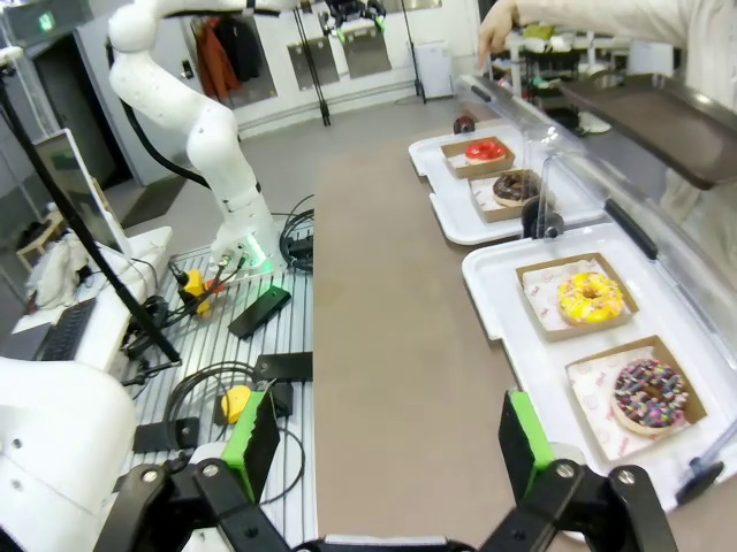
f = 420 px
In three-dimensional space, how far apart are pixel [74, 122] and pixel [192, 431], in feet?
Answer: 13.8
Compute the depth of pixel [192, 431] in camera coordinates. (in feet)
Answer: 2.3
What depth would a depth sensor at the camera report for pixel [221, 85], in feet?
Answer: 11.2
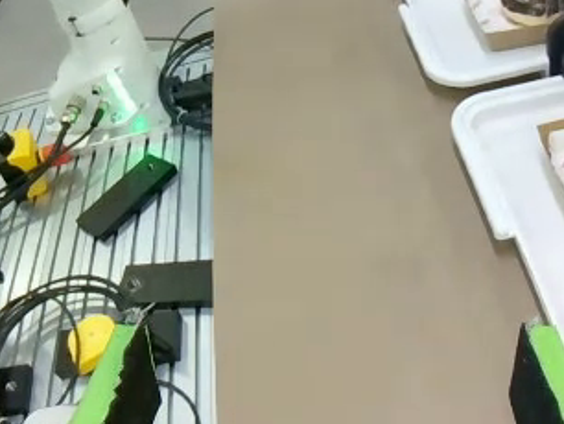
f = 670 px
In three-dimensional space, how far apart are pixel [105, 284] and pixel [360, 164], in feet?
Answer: 1.1
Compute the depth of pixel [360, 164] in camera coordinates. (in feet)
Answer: 2.1
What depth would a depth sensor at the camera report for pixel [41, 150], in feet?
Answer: 3.2
